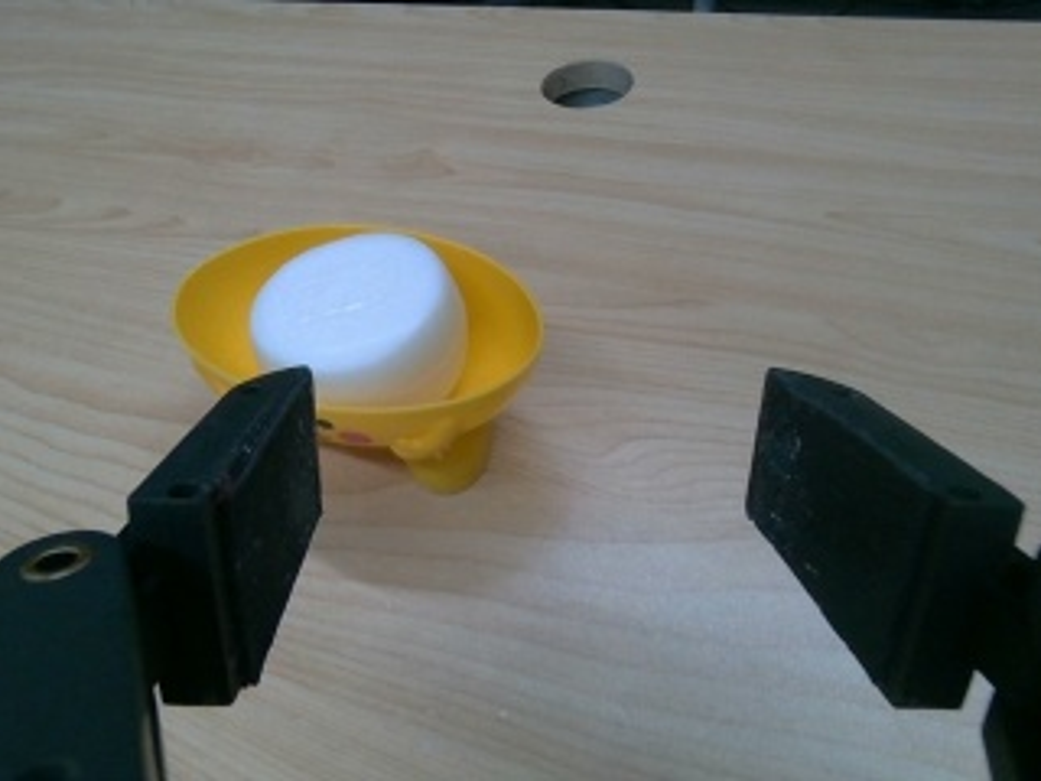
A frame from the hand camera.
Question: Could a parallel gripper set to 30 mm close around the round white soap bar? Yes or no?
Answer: No

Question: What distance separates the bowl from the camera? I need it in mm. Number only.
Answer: 202

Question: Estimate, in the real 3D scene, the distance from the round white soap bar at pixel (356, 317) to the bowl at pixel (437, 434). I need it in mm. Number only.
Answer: 42

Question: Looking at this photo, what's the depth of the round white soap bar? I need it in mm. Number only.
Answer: 207

